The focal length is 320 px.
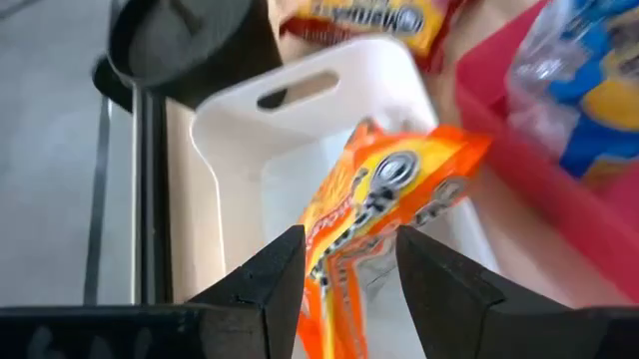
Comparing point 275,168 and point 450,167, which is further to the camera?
point 275,168

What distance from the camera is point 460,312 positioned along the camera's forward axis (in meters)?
0.066

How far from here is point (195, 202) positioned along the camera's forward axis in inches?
10.74

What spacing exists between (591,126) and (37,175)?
2.452m

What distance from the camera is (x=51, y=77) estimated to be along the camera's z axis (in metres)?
2.166

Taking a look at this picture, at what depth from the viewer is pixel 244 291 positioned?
0.206 ft

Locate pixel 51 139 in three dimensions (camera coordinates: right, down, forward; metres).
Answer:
(-1.632, -0.264, 1.926)

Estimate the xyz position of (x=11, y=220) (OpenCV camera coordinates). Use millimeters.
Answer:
(-1724, 210, 1776)

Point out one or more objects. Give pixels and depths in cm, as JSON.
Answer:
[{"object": "orange packet", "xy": [374, 215], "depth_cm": 12.8}, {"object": "white tray", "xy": [245, 150], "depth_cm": 22.3}]

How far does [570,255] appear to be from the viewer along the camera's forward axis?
18.2 cm

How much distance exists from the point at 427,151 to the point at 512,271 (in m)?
0.113

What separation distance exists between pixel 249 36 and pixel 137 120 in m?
0.167

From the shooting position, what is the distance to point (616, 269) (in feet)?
0.525

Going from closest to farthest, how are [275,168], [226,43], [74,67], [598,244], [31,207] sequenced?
[598,244]
[226,43]
[275,168]
[31,207]
[74,67]

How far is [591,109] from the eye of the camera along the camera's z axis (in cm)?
13.8

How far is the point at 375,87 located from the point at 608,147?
0.410 feet

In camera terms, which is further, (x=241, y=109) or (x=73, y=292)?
(x=73, y=292)

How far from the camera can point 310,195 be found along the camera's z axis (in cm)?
24.3
